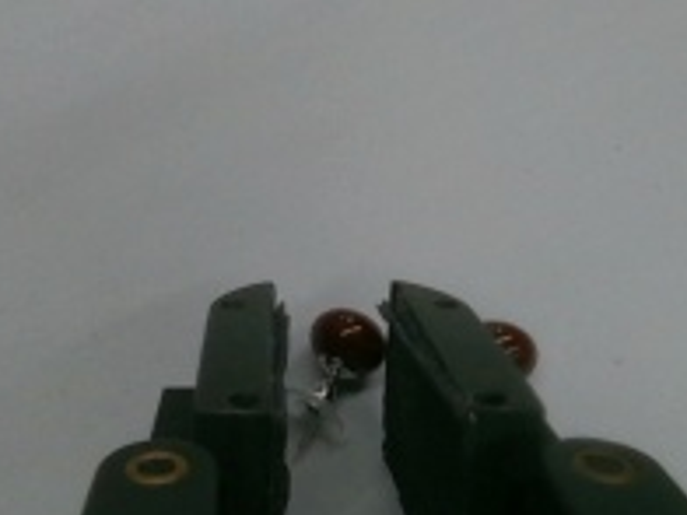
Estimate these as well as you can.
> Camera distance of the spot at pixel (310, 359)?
115 mm
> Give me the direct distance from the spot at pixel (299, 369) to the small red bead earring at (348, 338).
14 mm
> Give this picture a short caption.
Gripper over reddish-brown bead earrings
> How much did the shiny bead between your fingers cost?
I can't tell its price from the photo.
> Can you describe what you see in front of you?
My two dark gripper fingers are open over a plain pale surface, with a shiny reddish-brown bead with a silvery fitting between them and a similar bead partly hidden behind the right finger.
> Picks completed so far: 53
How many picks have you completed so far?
53 picks
